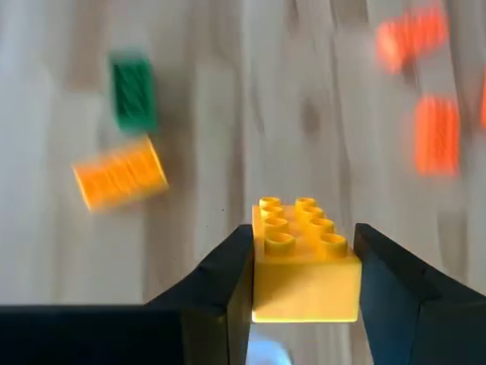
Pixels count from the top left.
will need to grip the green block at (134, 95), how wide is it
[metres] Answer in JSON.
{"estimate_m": 0.034}

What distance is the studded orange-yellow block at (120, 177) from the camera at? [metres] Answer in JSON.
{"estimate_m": 0.269}

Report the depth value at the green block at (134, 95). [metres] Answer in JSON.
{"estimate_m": 0.284}

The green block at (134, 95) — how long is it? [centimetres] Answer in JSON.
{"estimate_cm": 6.9}

